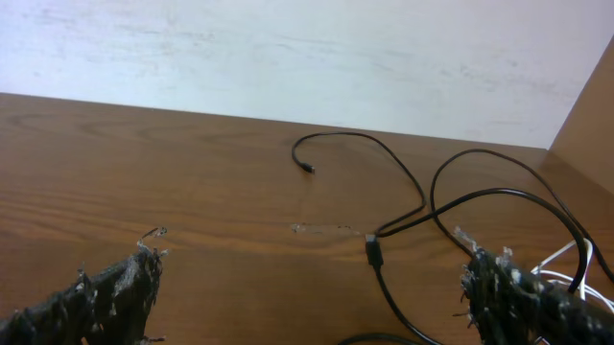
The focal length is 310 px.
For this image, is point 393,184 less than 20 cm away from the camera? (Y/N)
N
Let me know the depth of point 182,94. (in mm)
574 mm
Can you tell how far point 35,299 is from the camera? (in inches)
9.8 in
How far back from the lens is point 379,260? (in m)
0.325 m
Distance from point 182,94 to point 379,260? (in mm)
458 mm
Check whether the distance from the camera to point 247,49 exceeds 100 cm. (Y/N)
N
